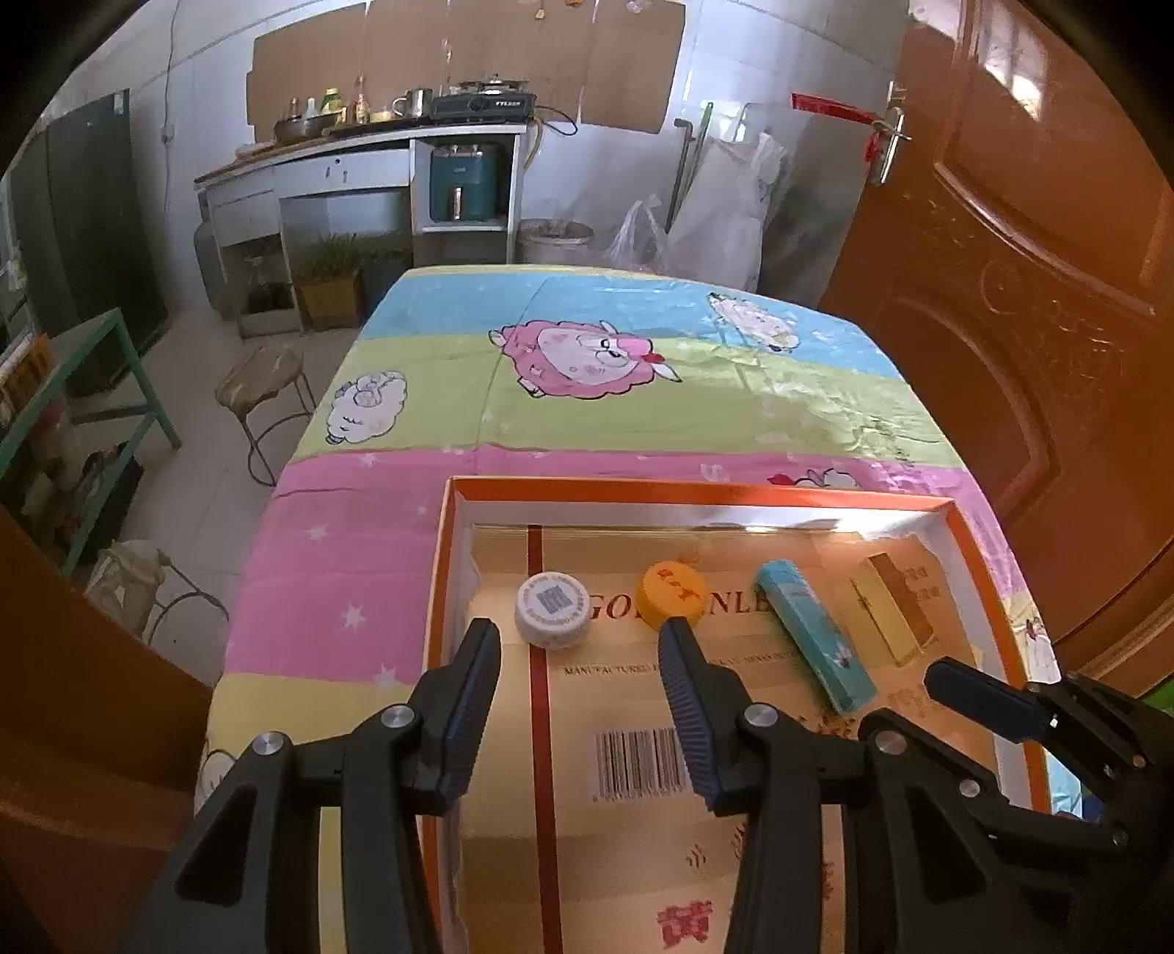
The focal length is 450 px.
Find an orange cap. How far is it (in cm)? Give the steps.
Location: (670, 593)
Endpoints: (636, 599), (708, 587)
Span in the image = sqrt((708 - 636)^2 + (599 - 587)^2) = 73 px
Physical span ≈ 3.1 cm
Distance from the camera = focal length * physical span / span in the image = 450 * 3.1 / 73 = 19.1 cm
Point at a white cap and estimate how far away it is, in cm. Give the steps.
Location: (552, 610)
Endpoints: (514, 611), (591, 611)
Span in the image = 591 - 514 = 77 px
Physical span ≈ 2.9 cm
Distance from the camera = focal length * physical span / span in the image = 450 * 2.9 / 77 = 16.9 cm
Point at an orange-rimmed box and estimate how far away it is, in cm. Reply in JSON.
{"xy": [441, 588], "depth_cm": 15.7}
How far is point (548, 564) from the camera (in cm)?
19.6
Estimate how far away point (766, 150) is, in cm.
84.6
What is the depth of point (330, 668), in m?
0.154
